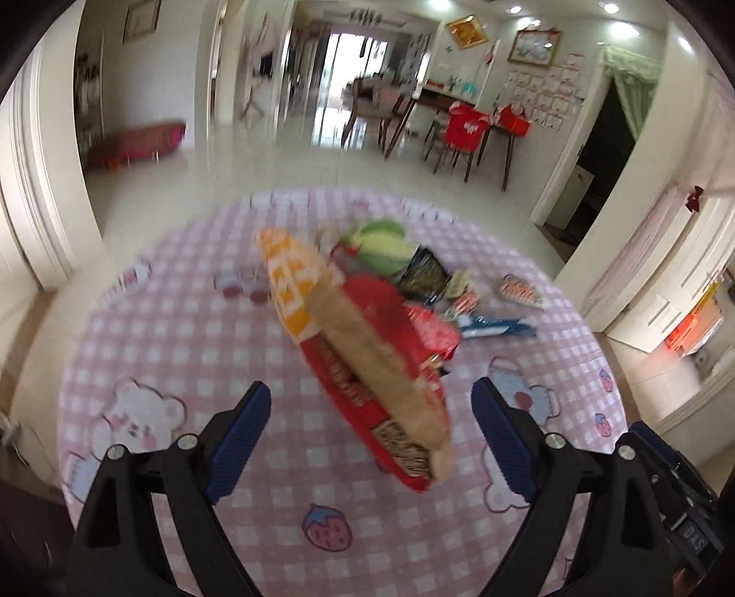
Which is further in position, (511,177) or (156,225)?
(511,177)

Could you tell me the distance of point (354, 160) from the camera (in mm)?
2319

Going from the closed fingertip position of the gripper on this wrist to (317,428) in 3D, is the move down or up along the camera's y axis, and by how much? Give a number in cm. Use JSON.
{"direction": "down", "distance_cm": 3.7}

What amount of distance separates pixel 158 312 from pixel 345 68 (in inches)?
215.47

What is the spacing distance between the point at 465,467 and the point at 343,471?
0.080 m

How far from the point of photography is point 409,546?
11.7 cm

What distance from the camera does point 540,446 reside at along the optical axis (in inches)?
2.58

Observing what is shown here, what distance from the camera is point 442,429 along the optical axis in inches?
4.08

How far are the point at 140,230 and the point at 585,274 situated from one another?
8.847 ft

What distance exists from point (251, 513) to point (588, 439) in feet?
0.916

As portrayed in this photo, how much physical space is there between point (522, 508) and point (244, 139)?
3263 millimetres

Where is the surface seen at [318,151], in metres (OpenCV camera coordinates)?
(-0.495, -1.468, 2.338)

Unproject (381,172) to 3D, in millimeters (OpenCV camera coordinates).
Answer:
(95, -1155, 2227)

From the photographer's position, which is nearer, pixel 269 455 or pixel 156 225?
pixel 269 455

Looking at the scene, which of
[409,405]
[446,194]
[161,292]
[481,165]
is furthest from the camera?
[481,165]

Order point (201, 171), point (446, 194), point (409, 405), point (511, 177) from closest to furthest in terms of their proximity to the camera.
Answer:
point (409, 405) < point (201, 171) < point (446, 194) < point (511, 177)

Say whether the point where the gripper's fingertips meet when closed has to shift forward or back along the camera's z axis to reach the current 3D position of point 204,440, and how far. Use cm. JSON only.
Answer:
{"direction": "back", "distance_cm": 6.4}

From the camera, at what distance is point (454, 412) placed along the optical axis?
184 millimetres

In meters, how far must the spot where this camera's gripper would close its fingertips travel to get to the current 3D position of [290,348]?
0.079

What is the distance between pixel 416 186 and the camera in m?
2.177

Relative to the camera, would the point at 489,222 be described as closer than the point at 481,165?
Yes

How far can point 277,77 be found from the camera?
2.715 metres

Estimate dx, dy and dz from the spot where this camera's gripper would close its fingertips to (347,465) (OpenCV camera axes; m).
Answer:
(-0.013, 0.056, 0.014)

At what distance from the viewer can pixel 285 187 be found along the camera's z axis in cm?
173.9

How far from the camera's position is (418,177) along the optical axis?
7.647 feet

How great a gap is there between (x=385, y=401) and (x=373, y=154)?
2888mm

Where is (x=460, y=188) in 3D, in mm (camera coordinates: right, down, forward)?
(830, -1104, 2381)
